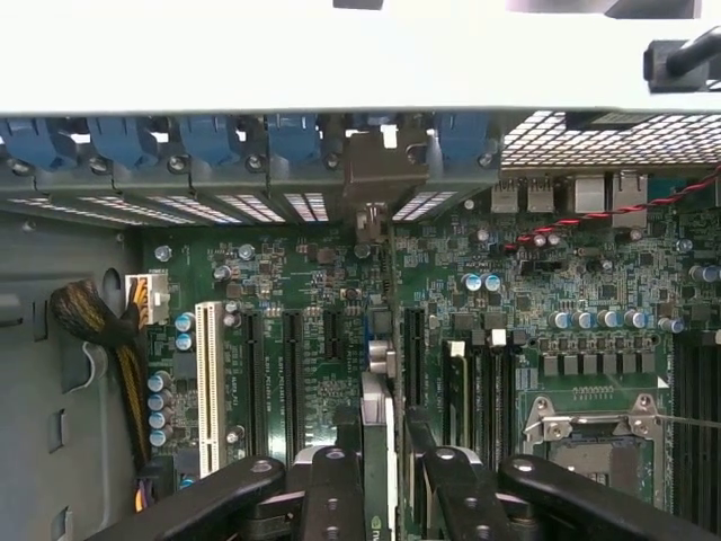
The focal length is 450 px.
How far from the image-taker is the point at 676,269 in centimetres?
23.4

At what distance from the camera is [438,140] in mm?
108

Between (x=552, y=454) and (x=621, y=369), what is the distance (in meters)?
0.057

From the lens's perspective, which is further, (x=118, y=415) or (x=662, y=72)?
(x=118, y=415)

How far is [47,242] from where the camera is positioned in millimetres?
161

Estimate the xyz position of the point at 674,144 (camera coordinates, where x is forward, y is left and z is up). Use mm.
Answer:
(163, -117, 49)

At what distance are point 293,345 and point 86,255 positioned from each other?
10.1 centimetres

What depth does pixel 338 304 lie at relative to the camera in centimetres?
22.7

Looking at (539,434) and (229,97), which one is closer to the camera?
(229,97)

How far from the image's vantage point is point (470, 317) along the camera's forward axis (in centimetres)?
22.5

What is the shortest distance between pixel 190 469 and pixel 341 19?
0.717 ft

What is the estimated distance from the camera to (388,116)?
11.0cm

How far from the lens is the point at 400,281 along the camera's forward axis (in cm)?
22.8

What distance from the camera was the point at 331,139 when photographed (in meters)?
0.116

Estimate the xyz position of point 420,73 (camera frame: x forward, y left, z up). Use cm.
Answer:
(7.6, -1.1, 3.5)

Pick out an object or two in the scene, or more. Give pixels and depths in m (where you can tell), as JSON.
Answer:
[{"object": "graphics card", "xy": [380, 406]}, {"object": "motherboard", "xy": [293, 338], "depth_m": 0.226}, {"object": "blue clips", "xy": [293, 141], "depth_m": 0.105}]

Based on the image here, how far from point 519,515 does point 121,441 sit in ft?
0.624

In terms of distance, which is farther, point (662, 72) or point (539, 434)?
point (539, 434)
